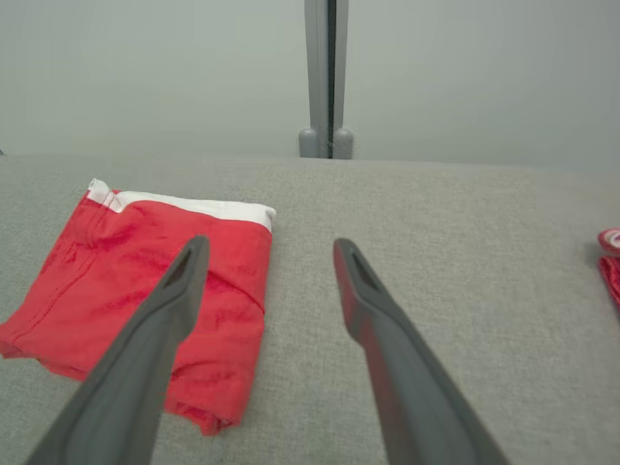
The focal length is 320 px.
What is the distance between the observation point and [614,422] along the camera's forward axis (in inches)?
7.36

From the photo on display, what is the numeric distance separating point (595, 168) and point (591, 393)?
57.8cm

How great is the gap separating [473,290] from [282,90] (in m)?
0.493

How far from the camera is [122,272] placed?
0.201m

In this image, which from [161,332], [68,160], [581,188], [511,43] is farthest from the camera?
[511,43]

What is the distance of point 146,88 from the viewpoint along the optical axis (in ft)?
2.032

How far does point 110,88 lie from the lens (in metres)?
0.633

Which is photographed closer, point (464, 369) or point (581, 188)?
point (464, 369)

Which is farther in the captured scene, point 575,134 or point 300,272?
point 575,134

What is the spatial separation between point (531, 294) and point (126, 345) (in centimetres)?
26.6

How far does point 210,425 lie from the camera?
16.2 cm

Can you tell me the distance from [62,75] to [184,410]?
798 mm

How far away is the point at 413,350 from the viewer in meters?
0.070

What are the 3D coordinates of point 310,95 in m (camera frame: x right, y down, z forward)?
(-0.001, -0.254, 0.586)

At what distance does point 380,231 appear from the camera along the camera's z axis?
0.936ft

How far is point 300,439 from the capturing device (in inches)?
7.01

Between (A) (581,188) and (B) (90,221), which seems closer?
(B) (90,221)

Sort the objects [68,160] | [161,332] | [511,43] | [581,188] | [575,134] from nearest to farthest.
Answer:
[161,332] → [581,188] → [68,160] → [511,43] → [575,134]

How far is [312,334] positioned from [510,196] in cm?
23.7

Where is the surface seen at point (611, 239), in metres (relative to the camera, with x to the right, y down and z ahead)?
(0.217, 0.005, 0.243)

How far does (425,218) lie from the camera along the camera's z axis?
0.296m

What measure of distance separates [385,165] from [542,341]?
22.7 centimetres

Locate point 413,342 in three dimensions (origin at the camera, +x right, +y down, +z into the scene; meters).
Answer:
(0.022, 0.024, 0.072)
